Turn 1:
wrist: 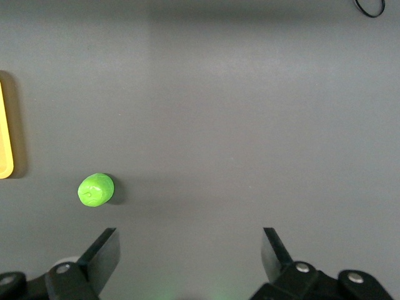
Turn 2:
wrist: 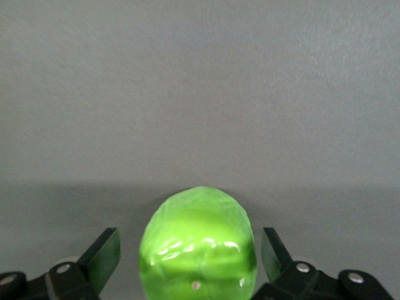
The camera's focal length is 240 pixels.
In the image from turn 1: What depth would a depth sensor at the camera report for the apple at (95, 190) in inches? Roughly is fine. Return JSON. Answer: {"value_in": 22}
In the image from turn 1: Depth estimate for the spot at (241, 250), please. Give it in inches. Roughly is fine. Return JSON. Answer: {"value_in": 25}
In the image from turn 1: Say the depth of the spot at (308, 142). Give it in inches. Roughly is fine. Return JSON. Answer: {"value_in": 23}
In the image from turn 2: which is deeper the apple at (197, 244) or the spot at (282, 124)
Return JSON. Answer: {"value": "spot at (282, 124)"}
